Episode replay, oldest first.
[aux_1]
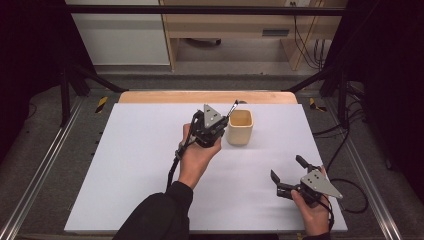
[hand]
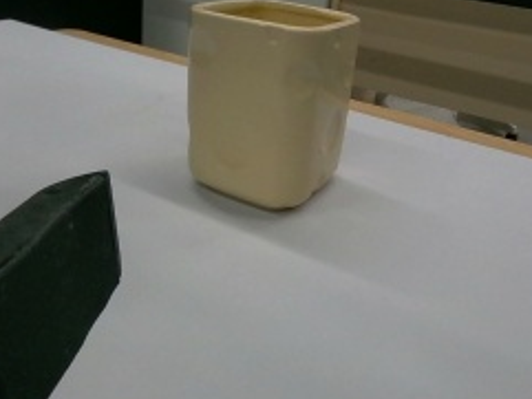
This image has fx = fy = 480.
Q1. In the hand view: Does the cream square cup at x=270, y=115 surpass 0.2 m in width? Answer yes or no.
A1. no

